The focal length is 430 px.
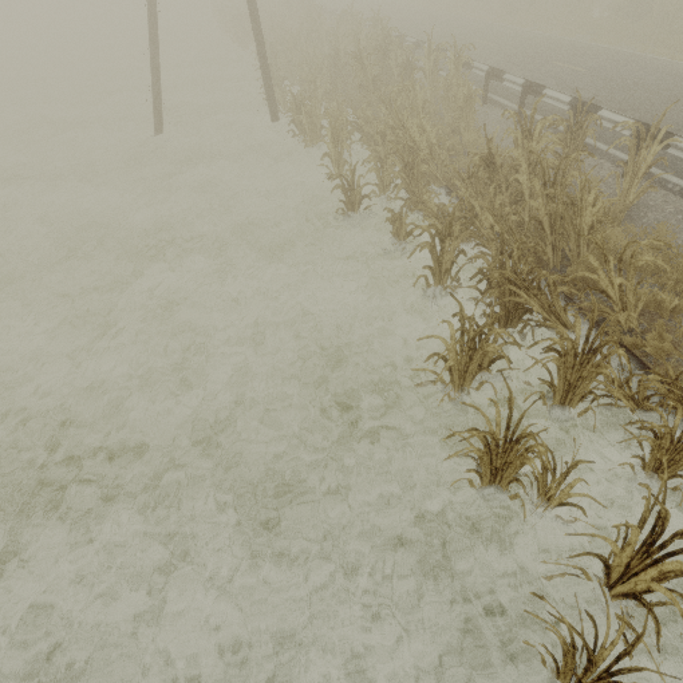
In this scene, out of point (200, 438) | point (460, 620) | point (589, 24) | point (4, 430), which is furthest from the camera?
point (589, 24)

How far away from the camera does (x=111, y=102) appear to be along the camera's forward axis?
66.4 feet

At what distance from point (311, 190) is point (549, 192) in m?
6.92

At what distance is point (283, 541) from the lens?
4.58 m

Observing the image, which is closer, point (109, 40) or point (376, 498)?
point (376, 498)

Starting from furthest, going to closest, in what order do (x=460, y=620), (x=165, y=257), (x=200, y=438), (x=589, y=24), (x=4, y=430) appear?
(x=589, y=24) > (x=165, y=257) > (x=4, y=430) > (x=200, y=438) > (x=460, y=620)

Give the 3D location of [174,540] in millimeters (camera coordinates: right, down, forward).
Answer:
(-1826, 2191, 4713)

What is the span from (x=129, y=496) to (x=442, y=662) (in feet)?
12.7

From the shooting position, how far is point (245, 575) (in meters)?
4.37

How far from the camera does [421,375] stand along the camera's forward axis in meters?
6.18

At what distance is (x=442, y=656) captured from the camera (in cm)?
368

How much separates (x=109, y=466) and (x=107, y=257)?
5.76 metres

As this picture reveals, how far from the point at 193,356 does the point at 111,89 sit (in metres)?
22.4

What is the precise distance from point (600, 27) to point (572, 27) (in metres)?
1.25

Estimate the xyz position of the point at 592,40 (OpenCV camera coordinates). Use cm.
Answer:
(1087, -1297, 1852)

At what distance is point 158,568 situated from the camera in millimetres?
4503

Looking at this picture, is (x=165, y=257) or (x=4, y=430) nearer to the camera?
(x=4, y=430)

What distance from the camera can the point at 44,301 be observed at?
851 cm

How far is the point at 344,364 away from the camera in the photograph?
649cm

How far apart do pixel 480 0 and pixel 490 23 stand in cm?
897

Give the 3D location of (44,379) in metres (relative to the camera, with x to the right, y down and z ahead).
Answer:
(-4.64, 0.61, 6.85)

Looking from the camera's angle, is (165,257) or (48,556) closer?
(48,556)

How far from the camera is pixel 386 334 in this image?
6.93 metres
